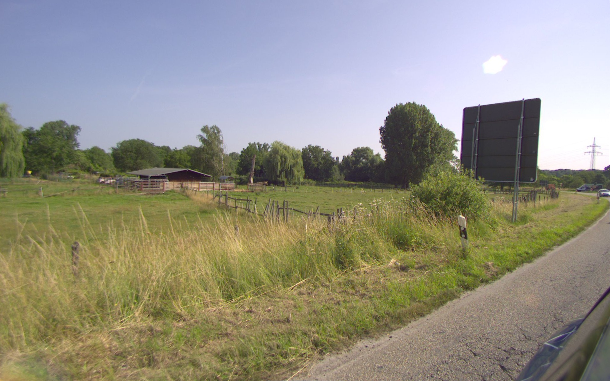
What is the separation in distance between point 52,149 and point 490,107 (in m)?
96.0

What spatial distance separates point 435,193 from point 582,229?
5501mm

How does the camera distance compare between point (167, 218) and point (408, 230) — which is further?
point (167, 218)

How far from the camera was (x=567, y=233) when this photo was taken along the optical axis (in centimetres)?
994

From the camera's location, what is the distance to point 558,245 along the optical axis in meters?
8.38

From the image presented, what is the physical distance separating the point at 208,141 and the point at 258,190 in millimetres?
24677

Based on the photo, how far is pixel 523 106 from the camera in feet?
44.5

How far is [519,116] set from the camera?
13650 millimetres

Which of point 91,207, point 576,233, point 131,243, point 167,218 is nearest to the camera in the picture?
point 576,233

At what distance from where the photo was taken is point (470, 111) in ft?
49.8

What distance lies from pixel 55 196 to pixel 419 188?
43672 mm

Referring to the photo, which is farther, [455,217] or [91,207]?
[91,207]

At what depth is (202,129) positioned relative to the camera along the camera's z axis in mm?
72413

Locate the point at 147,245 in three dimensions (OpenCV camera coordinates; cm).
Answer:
(-623, 228, 1279)

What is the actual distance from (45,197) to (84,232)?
29.0m

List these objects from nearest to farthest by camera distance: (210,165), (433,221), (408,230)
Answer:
1. (408,230)
2. (433,221)
3. (210,165)

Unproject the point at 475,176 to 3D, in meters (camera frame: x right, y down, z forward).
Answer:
(6.78, -0.39, 12.24)

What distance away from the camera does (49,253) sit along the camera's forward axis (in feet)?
37.1

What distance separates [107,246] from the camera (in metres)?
11.2

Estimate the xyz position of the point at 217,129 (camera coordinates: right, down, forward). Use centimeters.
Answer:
(-1969, -1312, 7412)

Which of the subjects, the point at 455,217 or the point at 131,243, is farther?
the point at 131,243

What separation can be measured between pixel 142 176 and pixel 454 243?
205 feet

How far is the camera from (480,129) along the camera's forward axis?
14.9 meters
